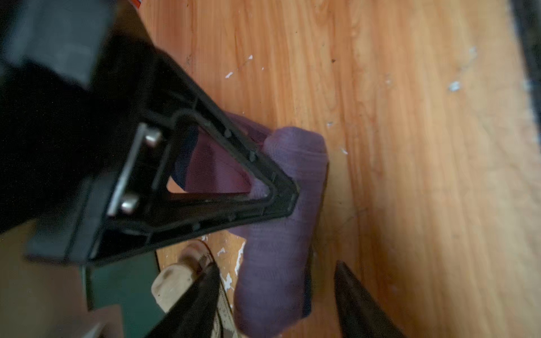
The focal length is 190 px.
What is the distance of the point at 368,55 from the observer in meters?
0.11

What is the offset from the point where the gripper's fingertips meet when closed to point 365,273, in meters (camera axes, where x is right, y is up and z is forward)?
(0.051, -0.006, 0.010)

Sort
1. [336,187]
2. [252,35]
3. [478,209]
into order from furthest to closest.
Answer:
[252,35] > [336,187] > [478,209]

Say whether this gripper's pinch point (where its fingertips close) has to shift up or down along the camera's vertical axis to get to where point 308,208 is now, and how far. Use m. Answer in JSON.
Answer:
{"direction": "up", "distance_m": 0.028}

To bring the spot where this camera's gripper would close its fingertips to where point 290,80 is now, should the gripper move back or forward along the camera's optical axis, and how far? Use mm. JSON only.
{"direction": "forward", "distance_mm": 48}

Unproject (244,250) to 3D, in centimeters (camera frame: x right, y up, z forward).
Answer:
(-1.5, -4.4, 10.1)

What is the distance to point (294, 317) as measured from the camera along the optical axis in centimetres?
9.7

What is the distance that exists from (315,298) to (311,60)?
14.9cm

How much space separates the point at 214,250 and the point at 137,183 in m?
0.16

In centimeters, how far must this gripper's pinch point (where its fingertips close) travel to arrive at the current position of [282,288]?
0.9

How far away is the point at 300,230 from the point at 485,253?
75mm

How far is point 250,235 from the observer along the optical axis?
10.1 cm

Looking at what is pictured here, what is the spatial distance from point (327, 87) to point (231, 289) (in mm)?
186

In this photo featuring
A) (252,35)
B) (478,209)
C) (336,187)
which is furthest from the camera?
(252,35)

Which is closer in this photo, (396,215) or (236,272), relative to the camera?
(396,215)

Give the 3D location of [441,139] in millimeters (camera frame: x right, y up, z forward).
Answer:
(75, 10, 85)

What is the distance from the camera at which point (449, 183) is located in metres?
0.08

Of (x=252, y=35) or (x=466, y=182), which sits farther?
(x=252, y=35)

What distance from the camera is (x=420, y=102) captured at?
0.09m

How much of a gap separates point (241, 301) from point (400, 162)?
0.337ft

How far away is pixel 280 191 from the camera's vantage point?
9.4cm

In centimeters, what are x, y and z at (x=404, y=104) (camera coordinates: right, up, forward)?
(6.5, 2.7, 9.5)

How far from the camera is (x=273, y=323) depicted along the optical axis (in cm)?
9.3

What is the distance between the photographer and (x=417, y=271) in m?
0.09

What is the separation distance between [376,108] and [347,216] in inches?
2.33

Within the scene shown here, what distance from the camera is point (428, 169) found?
88mm

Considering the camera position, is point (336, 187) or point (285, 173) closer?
point (285, 173)
